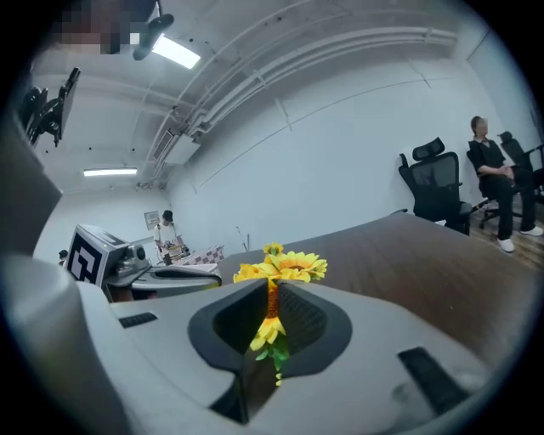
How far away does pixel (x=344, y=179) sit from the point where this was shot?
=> About 1483 millimeters.
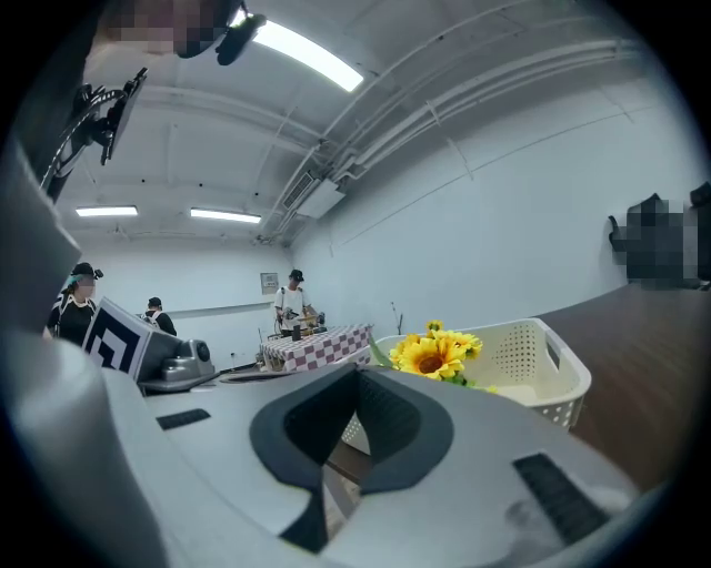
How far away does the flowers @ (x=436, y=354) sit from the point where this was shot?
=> About 223 millimeters.
